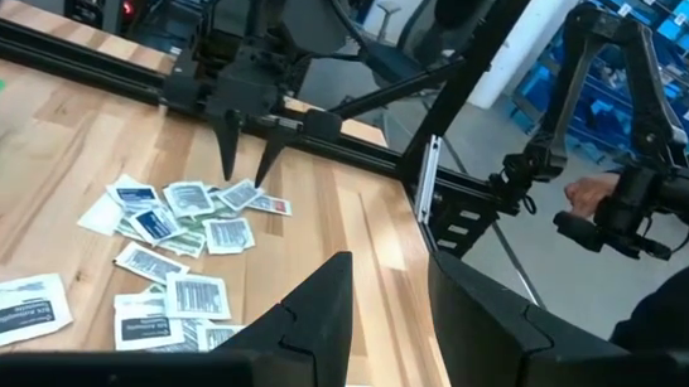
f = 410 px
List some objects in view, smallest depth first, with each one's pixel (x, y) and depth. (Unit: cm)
white packet: [141, 327], 34.3 cm
white packet: [191, 327], 36.1 cm
white packet: [144, 299], 36.2 cm
white packet: [211, 335], 36.3 cm
white packet: [187, 295], 38.3 cm
white packet: [136, 259], 39.2 cm
white packet: [104, 217], 41.3 cm
white packet: [158, 225], 43.4 cm
white packet: [230, 236], 46.7 cm
white packet: [186, 199], 47.9 cm

